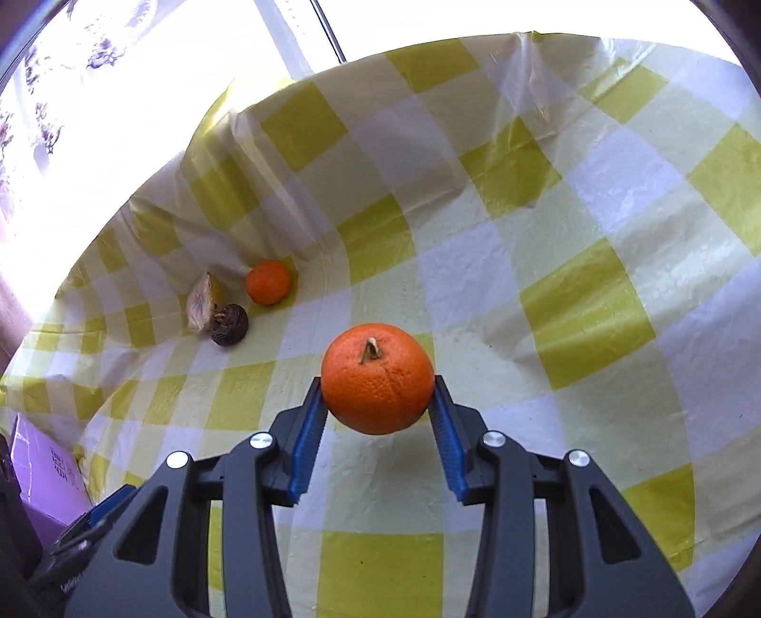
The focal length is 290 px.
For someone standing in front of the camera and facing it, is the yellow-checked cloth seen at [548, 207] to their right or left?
Left.
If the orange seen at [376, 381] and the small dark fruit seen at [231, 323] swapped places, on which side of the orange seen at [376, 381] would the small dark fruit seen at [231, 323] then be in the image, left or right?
Right.
